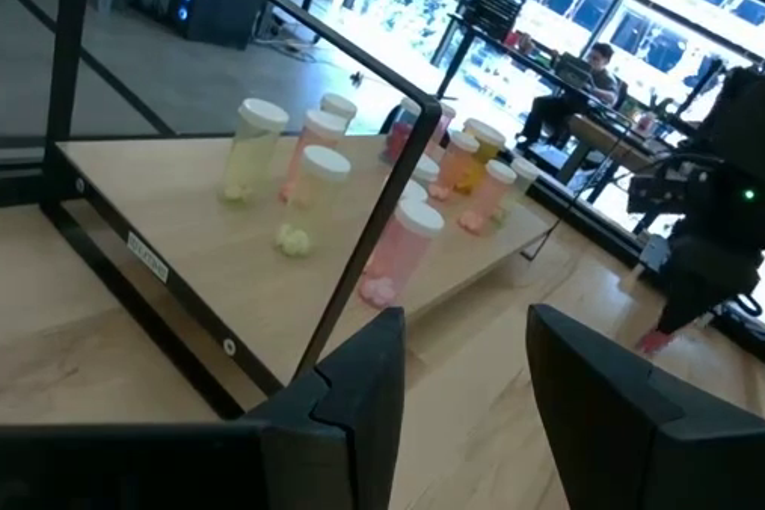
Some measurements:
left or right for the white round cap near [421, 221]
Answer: Left
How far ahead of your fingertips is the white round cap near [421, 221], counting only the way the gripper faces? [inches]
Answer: 6.0 inches
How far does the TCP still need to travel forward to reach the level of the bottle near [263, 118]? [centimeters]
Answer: 19.2 centimeters
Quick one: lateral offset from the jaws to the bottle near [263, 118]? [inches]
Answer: 4.0 inches to the left
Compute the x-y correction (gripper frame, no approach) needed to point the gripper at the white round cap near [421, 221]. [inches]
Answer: 0.4 inches to the left and 0.9 inches down
